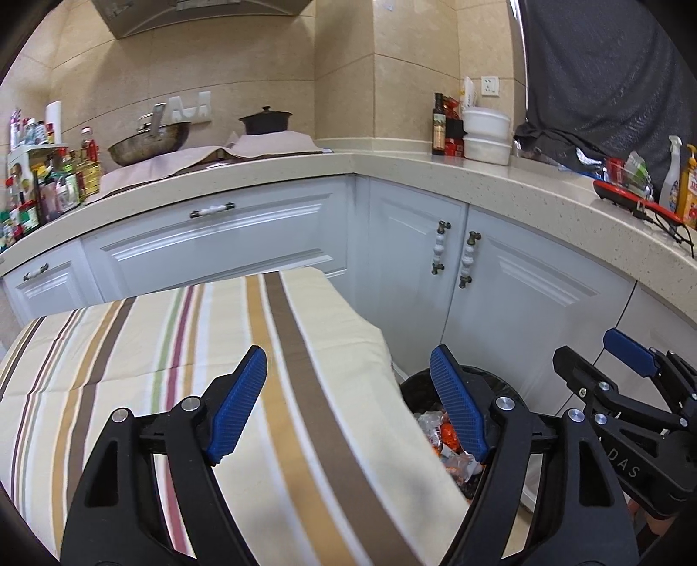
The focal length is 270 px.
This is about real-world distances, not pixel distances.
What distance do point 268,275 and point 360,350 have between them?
241mm

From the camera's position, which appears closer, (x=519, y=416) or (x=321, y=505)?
(x=519, y=416)

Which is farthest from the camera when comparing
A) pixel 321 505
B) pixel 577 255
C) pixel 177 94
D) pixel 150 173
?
pixel 177 94

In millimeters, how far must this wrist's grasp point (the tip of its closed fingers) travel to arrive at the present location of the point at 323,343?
185

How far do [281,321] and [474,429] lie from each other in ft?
1.010

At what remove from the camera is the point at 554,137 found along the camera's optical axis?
602mm

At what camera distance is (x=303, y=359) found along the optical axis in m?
0.285

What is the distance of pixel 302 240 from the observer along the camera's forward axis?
776mm

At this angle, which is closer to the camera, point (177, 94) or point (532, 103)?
point (532, 103)

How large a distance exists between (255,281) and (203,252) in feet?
1.002

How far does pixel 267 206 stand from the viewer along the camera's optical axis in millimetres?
678

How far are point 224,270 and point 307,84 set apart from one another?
0.991 meters

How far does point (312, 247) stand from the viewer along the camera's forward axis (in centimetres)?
80.7

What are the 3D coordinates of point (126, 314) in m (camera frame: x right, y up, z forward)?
(-0.387, -0.057, 0.342)

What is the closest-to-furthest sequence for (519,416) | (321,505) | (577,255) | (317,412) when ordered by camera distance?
(519,416) → (321,505) → (317,412) → (577,255)

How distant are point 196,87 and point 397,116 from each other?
2.834ft

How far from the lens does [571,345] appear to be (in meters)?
0.327

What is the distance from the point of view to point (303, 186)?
0.701 m

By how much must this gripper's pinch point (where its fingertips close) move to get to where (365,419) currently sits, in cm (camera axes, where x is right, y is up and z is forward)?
(1.4, -9.0, 8.8)

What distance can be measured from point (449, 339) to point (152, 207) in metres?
0.789

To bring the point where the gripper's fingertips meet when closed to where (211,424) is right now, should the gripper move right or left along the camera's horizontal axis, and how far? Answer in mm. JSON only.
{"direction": "left", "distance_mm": 43}

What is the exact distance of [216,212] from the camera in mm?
589

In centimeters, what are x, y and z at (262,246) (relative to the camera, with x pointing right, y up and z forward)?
(-24.2, 9.8, 71.6)

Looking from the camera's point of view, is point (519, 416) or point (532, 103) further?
point (532, 103)

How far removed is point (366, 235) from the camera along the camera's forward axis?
811mm

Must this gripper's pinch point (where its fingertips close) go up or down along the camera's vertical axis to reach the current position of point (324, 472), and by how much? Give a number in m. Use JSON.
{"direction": "down", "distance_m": 0.117}

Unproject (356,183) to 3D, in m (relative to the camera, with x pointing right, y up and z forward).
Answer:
(0.021, 0.295, 0.770)
